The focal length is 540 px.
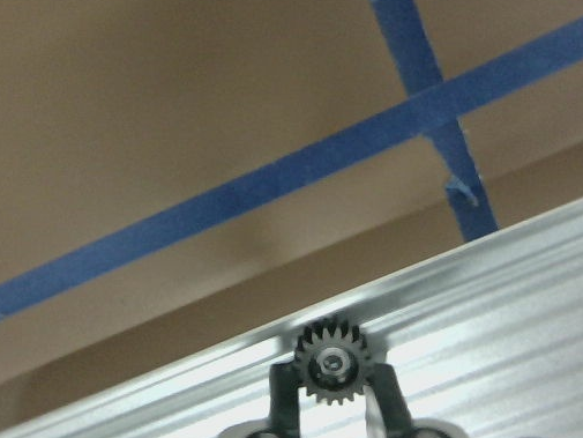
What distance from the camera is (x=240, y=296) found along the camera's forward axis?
0.516 ft

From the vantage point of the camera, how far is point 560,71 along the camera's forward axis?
0.449 feet

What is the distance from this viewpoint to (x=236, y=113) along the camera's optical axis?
142mm

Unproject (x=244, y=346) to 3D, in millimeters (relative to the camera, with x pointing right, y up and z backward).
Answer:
(-14, -37, -157)

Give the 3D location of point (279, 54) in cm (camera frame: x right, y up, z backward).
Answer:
(-0.3, 4.2, -13.7)

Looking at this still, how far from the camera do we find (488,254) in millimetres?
149

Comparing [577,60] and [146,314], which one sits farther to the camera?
[146,314]

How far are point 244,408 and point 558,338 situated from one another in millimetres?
96

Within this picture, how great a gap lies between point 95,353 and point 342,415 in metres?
0.078

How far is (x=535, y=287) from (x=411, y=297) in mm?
35

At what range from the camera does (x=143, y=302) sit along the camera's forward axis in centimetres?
15.9

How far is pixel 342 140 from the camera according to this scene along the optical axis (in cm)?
14.3

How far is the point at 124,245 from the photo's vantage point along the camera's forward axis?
0.504ft

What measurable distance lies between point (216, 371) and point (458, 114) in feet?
0.332

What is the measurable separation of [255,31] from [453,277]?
8.6 cm

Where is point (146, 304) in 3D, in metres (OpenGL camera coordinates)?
(-0.043, -0.025, -0.159)

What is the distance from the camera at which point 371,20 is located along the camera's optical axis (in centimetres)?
13.4

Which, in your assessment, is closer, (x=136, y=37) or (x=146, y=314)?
(x=136, y=37)

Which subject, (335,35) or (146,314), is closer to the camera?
(335,35)

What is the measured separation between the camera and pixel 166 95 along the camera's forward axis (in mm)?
141
